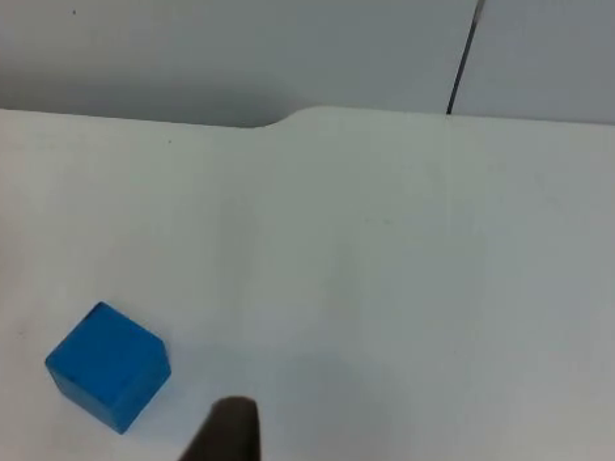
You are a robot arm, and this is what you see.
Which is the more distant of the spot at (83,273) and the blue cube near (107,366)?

The spot at (83,273).

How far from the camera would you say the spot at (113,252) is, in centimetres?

57.6 centimetres.

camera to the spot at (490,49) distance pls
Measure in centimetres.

59.9 centimetres.

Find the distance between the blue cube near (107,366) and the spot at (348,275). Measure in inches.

7.4 inches.

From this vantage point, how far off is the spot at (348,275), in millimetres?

571 millimetres.

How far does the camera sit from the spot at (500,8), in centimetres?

56.3 centimetres.

